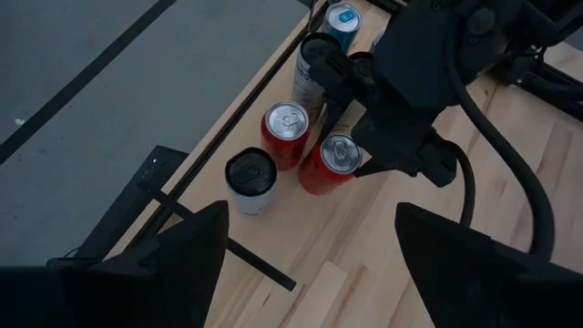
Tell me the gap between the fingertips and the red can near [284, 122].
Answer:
27.0 cm
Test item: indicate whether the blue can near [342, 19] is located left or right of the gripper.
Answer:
right
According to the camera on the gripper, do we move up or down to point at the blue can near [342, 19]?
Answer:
up
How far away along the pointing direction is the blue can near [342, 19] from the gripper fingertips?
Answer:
36.5 cm
